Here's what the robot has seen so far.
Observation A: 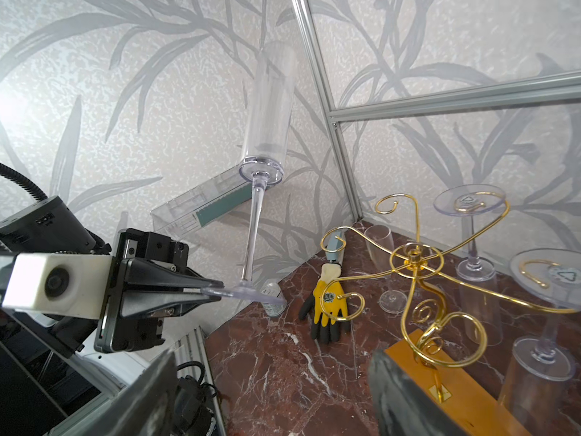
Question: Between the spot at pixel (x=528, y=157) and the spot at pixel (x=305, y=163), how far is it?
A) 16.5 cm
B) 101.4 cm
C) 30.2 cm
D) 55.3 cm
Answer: D

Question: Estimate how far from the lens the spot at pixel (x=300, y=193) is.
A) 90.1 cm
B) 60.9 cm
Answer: A

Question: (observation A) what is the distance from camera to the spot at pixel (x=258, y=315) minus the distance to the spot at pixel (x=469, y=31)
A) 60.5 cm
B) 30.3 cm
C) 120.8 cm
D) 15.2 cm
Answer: B

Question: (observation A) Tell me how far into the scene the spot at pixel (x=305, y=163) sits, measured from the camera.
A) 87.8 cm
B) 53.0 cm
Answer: A

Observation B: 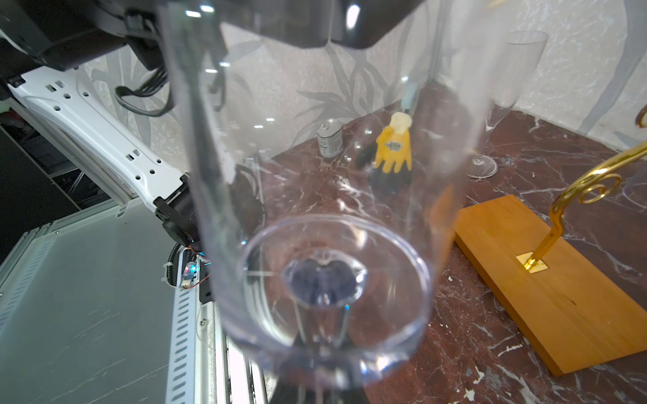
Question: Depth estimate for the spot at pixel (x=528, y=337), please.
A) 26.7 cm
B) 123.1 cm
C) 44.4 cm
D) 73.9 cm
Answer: A

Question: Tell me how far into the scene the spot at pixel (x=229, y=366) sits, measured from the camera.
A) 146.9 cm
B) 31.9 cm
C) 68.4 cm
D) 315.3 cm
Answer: B

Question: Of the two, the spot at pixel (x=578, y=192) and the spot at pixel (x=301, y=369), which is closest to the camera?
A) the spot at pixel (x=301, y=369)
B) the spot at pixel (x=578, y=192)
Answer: A

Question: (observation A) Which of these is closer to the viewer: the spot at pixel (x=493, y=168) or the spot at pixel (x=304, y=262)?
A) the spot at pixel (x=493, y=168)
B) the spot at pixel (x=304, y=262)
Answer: A

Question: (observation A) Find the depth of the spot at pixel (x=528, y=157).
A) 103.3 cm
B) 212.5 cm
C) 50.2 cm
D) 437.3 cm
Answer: C

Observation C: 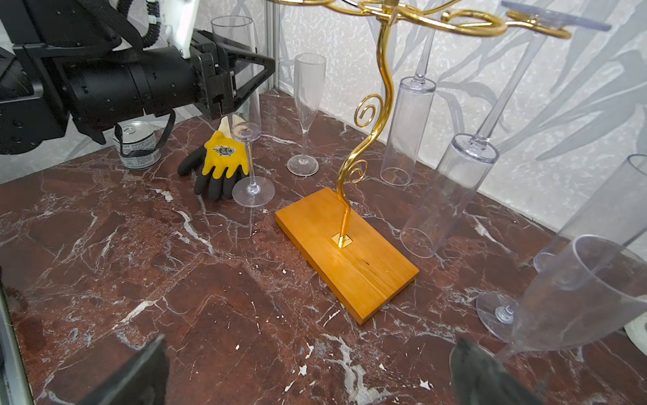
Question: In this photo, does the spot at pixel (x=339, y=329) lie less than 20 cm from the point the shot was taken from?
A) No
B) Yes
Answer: A

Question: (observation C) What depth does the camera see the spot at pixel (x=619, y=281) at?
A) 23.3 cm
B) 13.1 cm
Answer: A

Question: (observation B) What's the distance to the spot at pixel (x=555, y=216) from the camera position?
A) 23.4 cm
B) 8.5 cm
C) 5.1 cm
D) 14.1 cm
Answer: A

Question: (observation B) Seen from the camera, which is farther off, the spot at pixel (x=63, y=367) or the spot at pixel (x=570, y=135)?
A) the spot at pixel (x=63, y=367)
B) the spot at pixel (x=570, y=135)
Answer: B

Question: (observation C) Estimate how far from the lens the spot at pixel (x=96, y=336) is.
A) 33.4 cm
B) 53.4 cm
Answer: A

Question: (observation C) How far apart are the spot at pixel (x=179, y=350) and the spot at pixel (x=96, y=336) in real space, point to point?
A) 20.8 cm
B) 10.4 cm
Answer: B

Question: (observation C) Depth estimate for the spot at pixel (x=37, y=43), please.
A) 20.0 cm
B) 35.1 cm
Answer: A

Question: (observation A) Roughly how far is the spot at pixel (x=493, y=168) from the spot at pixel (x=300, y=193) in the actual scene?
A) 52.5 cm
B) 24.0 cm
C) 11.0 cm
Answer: A

